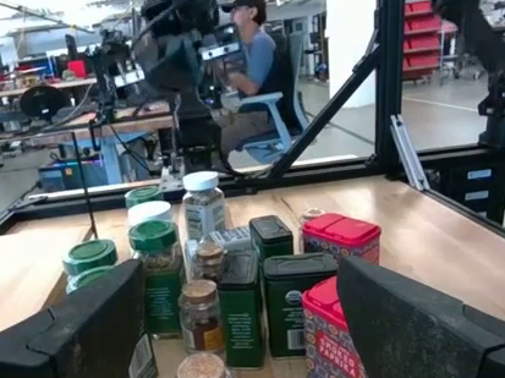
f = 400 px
At its longest, the green jar at (x=237, y=286) measures roughly 9.6 cm.
For the green-lidded jar at (x=153, y=234) versus the green jar at (x=237, y=286), closer to the camera is the green jar.
The estimated distance from the green jar at (x=237, y=286) to the green-lidded jar at (x=153, y=234) is 9.7 cm.
The green jar at (x=237, y=286) has a width of 3.2 cm.
